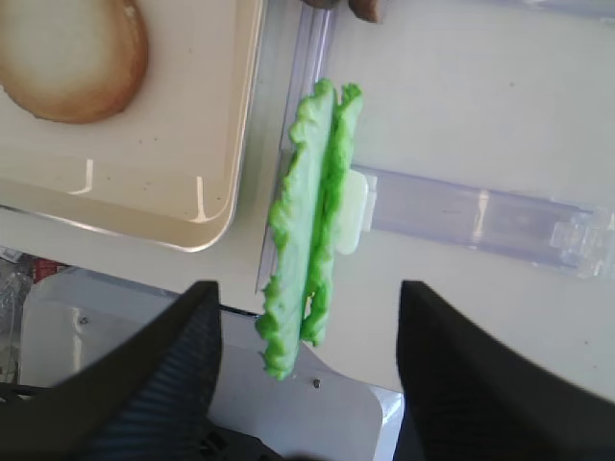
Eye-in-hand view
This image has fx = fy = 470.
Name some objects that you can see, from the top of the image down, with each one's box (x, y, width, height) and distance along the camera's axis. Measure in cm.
beige plastic tray: [0, 0, 263, 251], 28.4 cm
brown object: [0, 0, 148, 124], 26.4 cm
clear plastic holder: [256, 5, 79, 286], 25.5 cm
green lettuce leaf: [257, 80, 79, 299], 14.1 cm
clear plastic holder: [354, 167, 261, 111], 25.0 cm

